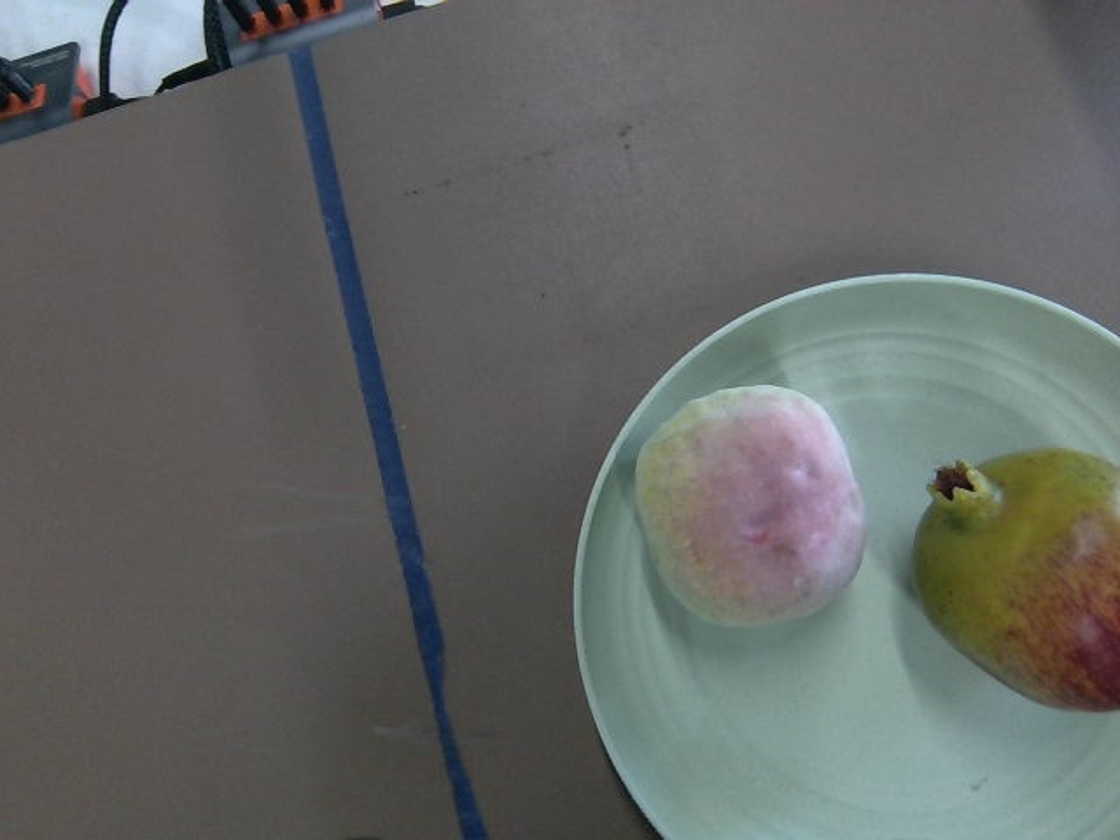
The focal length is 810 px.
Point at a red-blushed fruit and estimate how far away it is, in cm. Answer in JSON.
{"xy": [1017, 541], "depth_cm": 22.8}
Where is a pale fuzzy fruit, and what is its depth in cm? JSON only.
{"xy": [744, 482], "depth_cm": 23.7}
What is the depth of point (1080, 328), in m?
0.275
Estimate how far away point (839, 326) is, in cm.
29.5
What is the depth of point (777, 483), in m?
0.235
